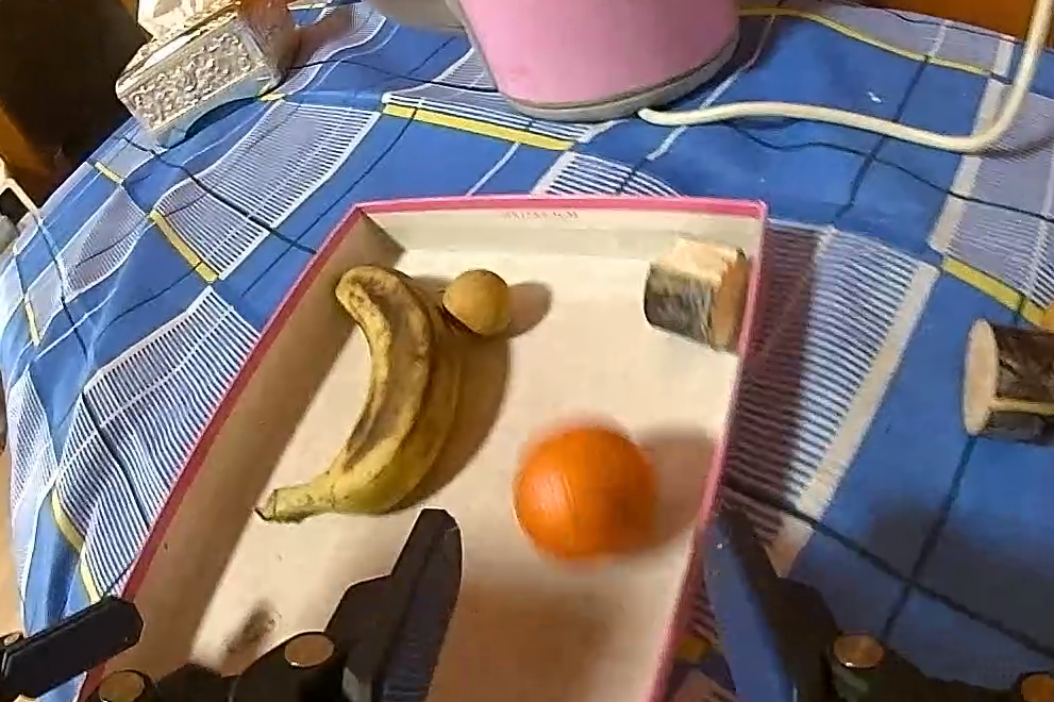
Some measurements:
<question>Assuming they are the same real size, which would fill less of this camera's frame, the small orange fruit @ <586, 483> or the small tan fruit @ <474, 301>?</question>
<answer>the small tan fruit</answer>
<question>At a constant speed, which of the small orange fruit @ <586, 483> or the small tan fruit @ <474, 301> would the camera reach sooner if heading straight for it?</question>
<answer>the small orange fruit</answer>
